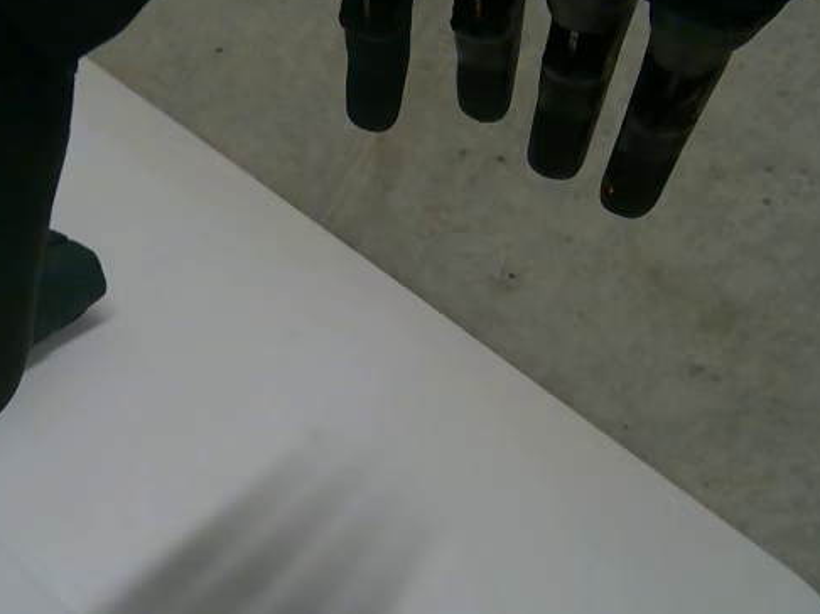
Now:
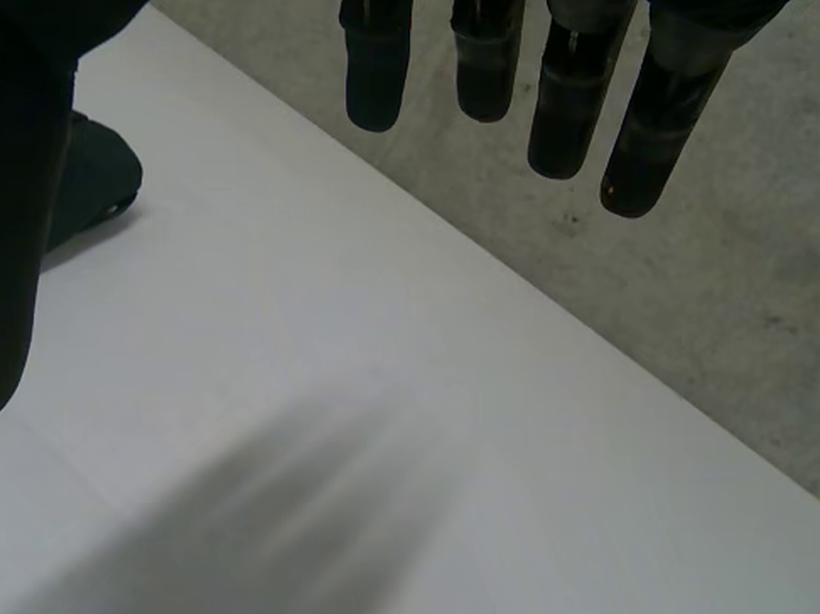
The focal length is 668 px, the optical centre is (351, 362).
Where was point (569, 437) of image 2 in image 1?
[505, 491]
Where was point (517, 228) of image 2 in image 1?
[458, 284]
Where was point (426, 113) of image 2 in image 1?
[369, 176]
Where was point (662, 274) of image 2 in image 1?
[594, 326]
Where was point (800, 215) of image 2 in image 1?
[716, 272]
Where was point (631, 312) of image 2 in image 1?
[568, 363]
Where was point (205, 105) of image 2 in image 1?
[154, 171]
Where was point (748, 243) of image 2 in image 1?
[671, 298]
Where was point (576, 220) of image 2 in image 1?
[512, 275]
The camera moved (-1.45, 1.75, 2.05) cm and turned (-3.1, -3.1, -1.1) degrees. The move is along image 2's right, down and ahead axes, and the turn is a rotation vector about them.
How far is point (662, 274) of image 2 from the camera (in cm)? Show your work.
Match in image 1: (594, 326)
Lens distortion: small
Without the rotation = (594, 326) rotated by (3.1, 3.1, 1.1) degrees = (638, 294)
Disparity in x = 638 - 662 = -24 px
Pixels from centre = 638 - 351 = 287 px
Depth = (focal length * move right - pixels from centre * move ahead) / disparity = (668 * (-1.45) - 287 * 2.05) / (-24) = (-968.6 - 588.35) / (-24) = -1556.95 / (-24) = 64.9 cm
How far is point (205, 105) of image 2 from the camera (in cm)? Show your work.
Match in image 1: (154, 171)
Lens distortion: small
Without the rotation = (154, 171) rotated by (3.1, 3.1, 1.1) degrees = (194, 131)
Disparity in y = 131 - 105 = 26 px
Pixels from centre = 131 - 362 = -231 px
Depth = (focal length * move down - pixels from centre * move ahead) / disparity = (668 * 1.75 - (-231) * 2.05) / 26 = (1169 - (-473.55)) / 26 = 1642.55 / 26 = 63.2 cm
